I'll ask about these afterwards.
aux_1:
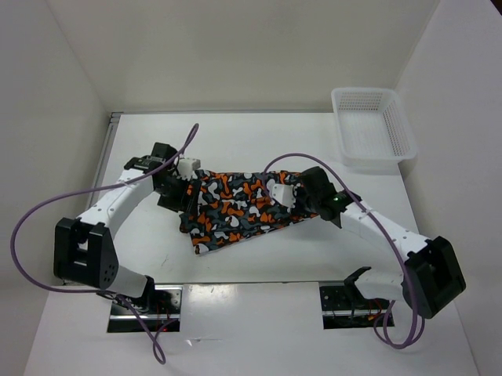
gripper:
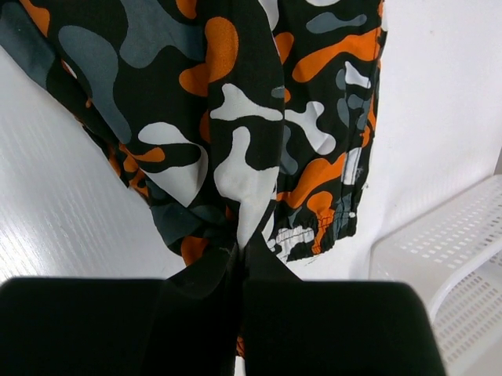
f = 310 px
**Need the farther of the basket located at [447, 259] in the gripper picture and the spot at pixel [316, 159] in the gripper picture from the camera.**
basket located at [447, 259] in the gripper picture

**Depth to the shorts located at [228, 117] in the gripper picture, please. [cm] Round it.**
13

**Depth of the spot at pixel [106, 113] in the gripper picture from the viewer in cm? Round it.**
14

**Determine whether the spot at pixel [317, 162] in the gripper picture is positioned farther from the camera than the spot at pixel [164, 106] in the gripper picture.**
Yep.

